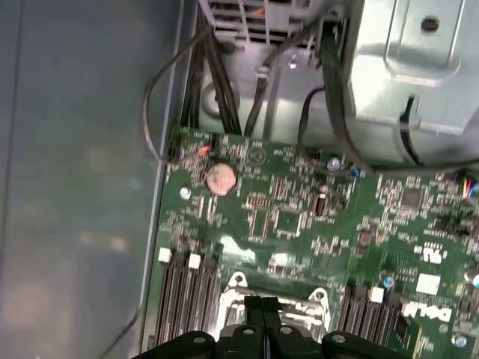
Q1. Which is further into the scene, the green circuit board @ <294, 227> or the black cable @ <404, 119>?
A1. green circuit board

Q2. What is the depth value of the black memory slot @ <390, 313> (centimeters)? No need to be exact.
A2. 19

